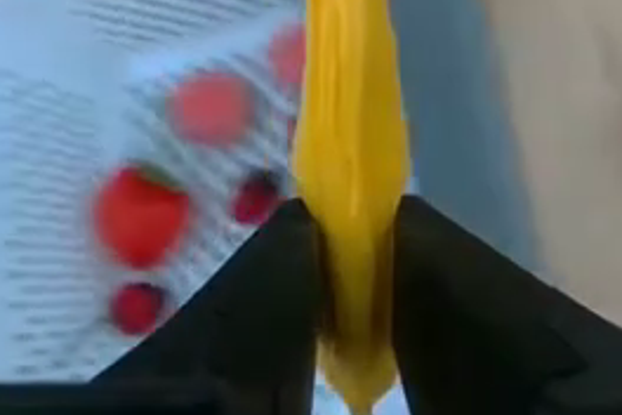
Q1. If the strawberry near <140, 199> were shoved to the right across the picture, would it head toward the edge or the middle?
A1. the middle

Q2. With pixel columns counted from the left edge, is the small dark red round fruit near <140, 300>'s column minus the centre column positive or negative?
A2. negative

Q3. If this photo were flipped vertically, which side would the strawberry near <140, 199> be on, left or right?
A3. left

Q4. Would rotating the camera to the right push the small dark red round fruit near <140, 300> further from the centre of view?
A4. yes

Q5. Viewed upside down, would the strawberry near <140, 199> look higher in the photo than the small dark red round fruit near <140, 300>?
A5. no

